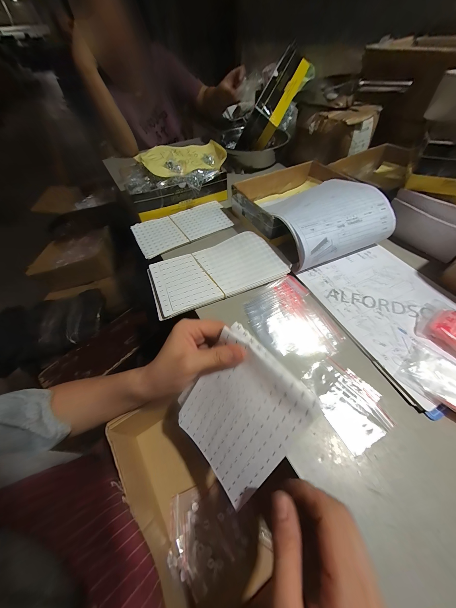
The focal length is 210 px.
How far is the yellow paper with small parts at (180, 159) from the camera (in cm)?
54.7
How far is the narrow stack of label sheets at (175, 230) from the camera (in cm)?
50.5
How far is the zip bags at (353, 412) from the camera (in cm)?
27.2
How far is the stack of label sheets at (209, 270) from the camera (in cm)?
39.3
